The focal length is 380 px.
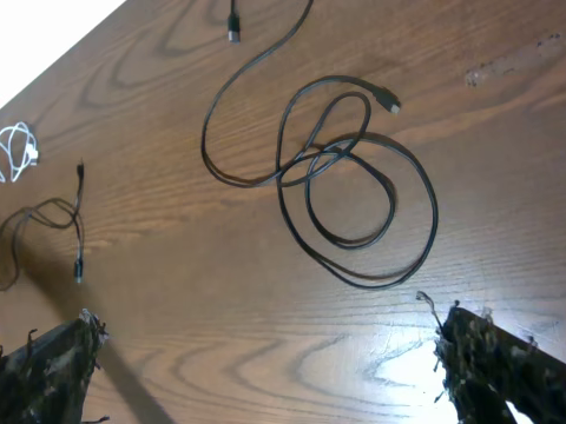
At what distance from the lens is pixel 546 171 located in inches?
13.35

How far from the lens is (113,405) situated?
25.67 inches

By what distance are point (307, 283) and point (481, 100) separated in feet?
0.844

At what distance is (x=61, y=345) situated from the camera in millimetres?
78

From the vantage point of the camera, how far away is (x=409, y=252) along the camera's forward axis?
1.303 ft

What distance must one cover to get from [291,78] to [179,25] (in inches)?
7.70

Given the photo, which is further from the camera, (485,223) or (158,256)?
(158,256)

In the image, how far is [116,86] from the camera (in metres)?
0.582

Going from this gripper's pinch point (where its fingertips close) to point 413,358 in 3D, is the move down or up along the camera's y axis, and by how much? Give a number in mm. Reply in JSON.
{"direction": "down", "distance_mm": 117}

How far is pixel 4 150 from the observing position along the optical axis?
75.7 centimetres

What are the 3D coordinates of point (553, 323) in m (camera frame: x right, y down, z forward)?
(0.233, 0.096, 0.346)

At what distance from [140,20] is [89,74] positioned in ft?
0.464

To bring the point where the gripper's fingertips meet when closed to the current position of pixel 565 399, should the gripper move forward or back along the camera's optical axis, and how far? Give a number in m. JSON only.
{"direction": "back", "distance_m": 0.035}

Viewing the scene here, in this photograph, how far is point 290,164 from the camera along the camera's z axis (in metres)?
0.443

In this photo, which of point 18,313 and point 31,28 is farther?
point 18,313

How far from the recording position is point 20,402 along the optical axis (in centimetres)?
6.4

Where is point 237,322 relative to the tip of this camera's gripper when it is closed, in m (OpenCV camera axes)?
(-0.054, 0.112, 0.413)

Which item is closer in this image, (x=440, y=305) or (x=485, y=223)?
(x=485, y=223)

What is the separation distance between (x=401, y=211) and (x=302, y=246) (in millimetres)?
119

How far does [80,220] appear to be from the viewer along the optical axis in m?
0.653

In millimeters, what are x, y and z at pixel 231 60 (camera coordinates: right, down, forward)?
(-65, -191, 477)

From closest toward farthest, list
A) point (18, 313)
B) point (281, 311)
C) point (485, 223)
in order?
point (485, 223)
point (281, 311)
point (18, 313)

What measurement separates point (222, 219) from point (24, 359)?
43.8cm

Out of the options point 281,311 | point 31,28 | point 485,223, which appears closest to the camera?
point 485,223

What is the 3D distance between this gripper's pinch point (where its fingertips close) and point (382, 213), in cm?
33.2

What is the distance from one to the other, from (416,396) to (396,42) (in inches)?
14.19

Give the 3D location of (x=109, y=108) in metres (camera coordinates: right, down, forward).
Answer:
(-0.280, -0.166, 0.593)
